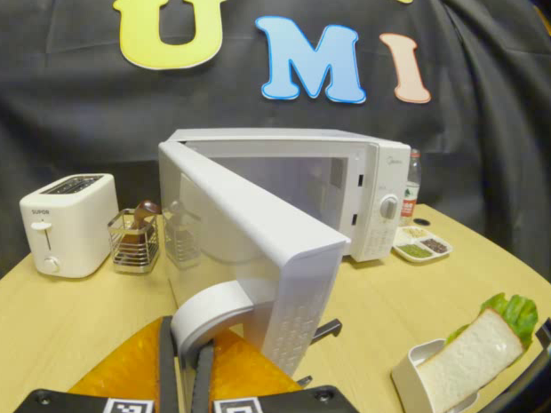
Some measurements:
- distant one of pixel [212, 268], pixel [27, 305]: pixel [27, 305]
- nearer to lens (pixel [347, 289] / pixel [238, 380]): pixel [238, 380]
- pixel [185, 330] range from camera: 4.5 in
- more distant: pixel [221, 342] or pixel [340, 146]: pixel [340, 146]
